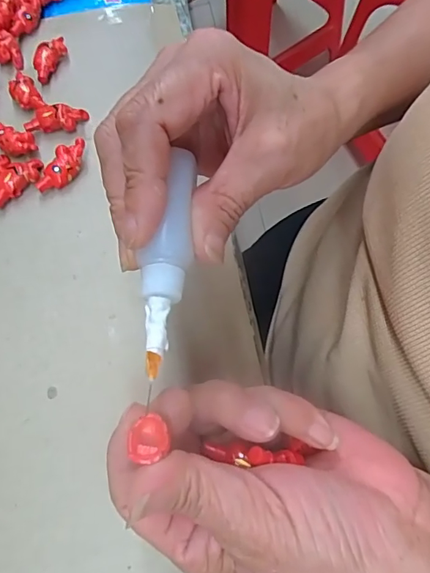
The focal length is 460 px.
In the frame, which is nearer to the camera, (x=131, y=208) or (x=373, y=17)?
(x=131, y=208)

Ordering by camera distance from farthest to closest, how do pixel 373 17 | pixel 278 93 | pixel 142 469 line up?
1. pixel 373 17
2. pixel 278 93
3. pixel 142 469

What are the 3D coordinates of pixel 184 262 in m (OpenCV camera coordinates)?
(-0.012, -0.010, 0.177)

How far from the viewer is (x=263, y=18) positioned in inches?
52.19

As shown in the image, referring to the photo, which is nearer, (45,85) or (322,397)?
(322,397)

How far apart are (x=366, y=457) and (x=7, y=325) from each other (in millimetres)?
203

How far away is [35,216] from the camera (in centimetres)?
29.1

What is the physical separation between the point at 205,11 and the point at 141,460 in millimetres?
1470

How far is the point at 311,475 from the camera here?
0.17m

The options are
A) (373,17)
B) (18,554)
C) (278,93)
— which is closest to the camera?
(278,93)

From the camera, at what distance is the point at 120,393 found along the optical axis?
254 millimetres

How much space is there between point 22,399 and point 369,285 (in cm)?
19.8

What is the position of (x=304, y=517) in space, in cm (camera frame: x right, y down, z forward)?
(3.1, 7.9, 16.3)

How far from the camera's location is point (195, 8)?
1.34m

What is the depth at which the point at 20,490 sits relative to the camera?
0.767ft

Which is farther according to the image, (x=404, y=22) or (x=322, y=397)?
(x=404, y=22)

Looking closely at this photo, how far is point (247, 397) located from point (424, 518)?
78mm

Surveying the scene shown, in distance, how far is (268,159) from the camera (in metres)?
0.18

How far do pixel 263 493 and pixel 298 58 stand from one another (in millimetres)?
1142

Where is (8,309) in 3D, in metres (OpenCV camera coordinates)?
(-0.123, 0.013, 0.270)

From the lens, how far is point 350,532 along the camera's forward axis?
16.3 cm

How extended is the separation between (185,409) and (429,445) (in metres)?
0.12

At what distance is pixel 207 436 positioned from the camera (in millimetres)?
205
